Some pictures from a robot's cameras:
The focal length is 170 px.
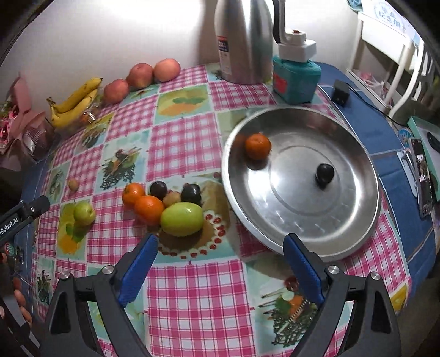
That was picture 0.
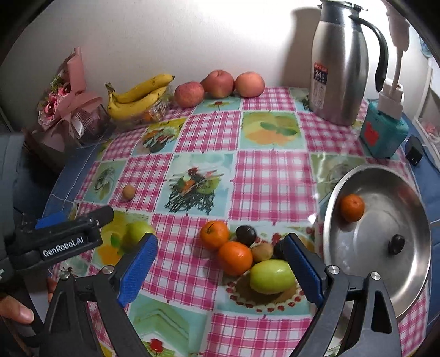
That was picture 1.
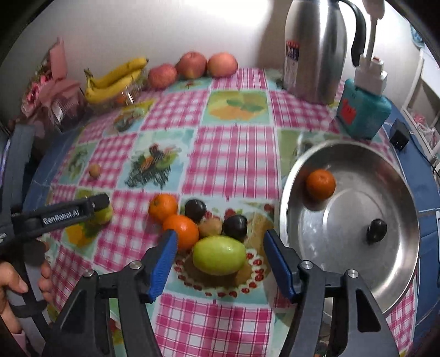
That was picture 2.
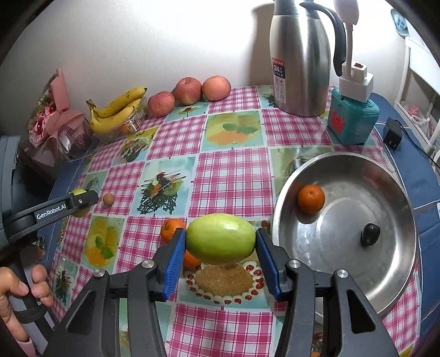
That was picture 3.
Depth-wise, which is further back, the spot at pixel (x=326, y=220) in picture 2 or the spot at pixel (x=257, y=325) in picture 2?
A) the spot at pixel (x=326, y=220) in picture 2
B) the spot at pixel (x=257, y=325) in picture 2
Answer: A
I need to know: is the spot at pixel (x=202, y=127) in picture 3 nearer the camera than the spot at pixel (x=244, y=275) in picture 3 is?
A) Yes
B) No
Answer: B
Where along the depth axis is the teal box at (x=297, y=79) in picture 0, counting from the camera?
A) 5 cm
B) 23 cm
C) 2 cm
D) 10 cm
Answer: B
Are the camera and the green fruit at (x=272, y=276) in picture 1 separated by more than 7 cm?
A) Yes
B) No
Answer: A
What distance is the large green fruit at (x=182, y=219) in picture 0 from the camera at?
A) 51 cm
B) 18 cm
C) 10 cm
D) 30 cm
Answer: B
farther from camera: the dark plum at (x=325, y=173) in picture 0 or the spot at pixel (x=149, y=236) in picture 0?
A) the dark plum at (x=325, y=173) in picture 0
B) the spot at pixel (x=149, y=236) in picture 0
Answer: A
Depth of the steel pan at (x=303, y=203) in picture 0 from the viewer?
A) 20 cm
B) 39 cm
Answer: A
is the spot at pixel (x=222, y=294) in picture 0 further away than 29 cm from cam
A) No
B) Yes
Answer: A
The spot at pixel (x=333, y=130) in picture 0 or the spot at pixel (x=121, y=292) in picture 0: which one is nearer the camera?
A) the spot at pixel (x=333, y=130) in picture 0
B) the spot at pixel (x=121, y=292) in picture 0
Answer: B
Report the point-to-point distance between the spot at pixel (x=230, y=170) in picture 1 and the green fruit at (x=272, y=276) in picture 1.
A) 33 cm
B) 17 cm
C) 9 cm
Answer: B
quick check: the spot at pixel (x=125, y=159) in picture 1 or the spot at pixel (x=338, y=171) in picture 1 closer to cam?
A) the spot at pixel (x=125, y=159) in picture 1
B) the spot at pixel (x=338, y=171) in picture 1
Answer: B
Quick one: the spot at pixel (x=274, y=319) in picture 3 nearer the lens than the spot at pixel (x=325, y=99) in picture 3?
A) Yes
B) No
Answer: A
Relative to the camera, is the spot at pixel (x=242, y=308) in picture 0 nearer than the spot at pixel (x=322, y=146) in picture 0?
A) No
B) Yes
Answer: B
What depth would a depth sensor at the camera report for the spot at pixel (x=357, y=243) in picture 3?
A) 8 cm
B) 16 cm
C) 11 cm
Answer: B
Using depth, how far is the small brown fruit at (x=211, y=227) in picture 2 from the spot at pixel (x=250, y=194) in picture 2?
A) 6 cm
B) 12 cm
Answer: A
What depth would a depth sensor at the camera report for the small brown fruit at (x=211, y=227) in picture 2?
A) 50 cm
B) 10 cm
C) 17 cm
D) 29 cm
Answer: C
